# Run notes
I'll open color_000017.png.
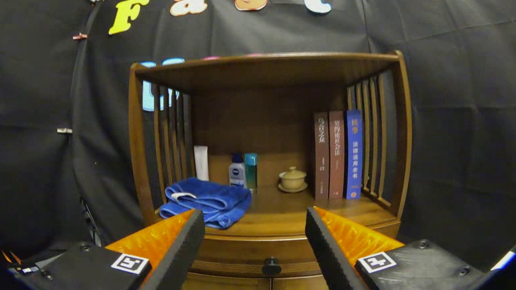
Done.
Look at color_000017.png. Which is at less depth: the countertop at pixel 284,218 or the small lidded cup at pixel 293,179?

The countertop

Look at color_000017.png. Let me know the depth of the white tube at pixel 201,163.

66.9 centimeters

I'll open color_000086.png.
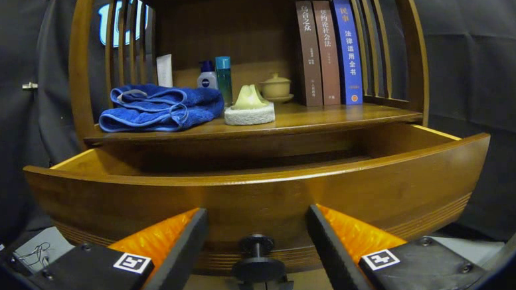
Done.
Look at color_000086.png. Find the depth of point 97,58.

76.4 centimeters

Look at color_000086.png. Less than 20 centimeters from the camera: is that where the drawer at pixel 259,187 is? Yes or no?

Yes

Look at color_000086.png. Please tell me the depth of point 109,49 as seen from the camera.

30.2 centimeters

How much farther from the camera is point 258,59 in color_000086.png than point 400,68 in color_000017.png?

21.8 centimeters

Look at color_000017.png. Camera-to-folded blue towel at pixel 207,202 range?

45.9 centimeters

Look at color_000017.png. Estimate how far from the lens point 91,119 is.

102.7 centimeters

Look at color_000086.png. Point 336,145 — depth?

42.9 centimeters

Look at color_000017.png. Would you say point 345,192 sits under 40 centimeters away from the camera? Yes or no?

No

